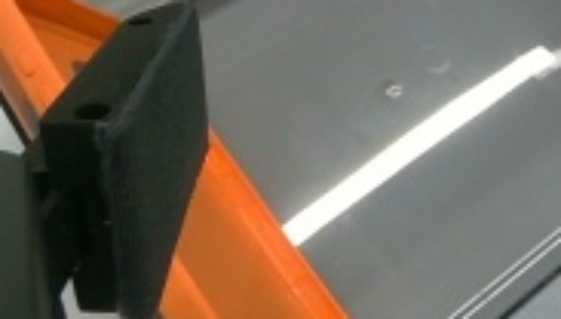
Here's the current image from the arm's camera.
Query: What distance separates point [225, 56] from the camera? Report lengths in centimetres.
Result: The depth is 26.2 cm.
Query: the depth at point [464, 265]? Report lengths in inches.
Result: Roughly 9.1 in from the viewpoint.
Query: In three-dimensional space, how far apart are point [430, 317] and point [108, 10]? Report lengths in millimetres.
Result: Approximately 170 mm.
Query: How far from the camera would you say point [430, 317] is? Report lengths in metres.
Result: I'd estimate 0.224 m.
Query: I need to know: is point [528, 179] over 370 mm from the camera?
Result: no
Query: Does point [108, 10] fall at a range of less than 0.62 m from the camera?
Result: yes
